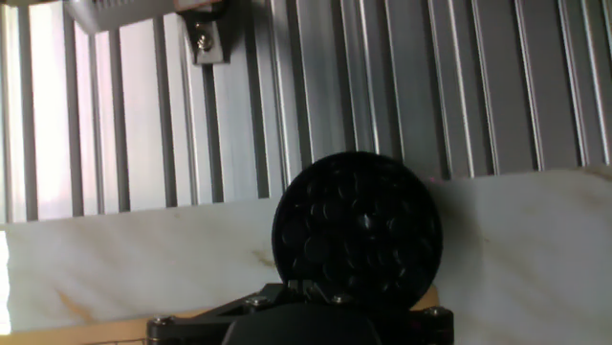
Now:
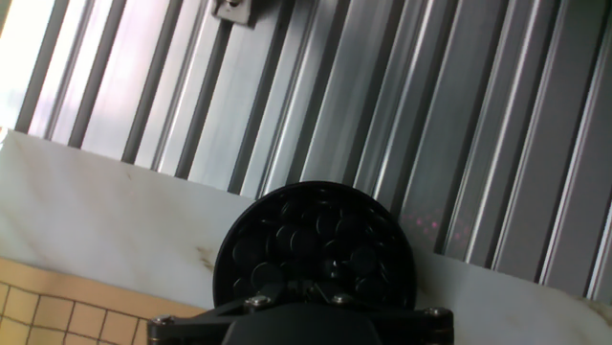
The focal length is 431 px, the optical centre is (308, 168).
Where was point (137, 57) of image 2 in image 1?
[147, 120]
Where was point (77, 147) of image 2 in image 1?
[127, 209]
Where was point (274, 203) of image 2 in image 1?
[299, 188]
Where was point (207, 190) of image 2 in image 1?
[242, 203]
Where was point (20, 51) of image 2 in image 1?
[54, 152]
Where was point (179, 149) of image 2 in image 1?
[207, 179]
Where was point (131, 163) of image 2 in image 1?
[174, 206]
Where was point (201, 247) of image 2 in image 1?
[255, 250]
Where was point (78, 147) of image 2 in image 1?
[128, 209]
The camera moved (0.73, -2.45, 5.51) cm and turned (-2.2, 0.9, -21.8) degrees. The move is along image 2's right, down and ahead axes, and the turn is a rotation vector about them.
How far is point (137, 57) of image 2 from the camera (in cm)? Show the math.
Same point in image 1: (147, 120)
Lens distortion: small
With the camera's turn undone = (147, 120) rotated by (2.2, -0.9, 21.8) degrees = (171, 45)
Parallax in x = 171 - 137 = 34 px
Pixels from centre = 171 - 308 = -137 px
Depth = (focal length * move right - pixels from centre * move ahead) / parallax = (431 * 0.73 - (-137) * 5.51) / 34 = (314.63 - (-754.87)) / 34 = 1069.5 / 34 = 31.5 cm
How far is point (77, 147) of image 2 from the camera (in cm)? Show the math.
Same point in image 1: (127, 209)
Lens distortion: small
With the camera's turn undone = (127, 209) rotated by (2.2, -0.9, 21.8) degrees = (120, 121)
Parallax in x = 120 - 77 = 43 px
Pixels from centre = 120 - 308 = -188 px
Depth = (focal length * move right - pixels from centre * move ahead) / parallax = (431 * 0.73 - (-188) * 5.51) / 43 = (314.63 - (-1035.88)) / 43 = 1350.51 / 43 = 31.4 cm
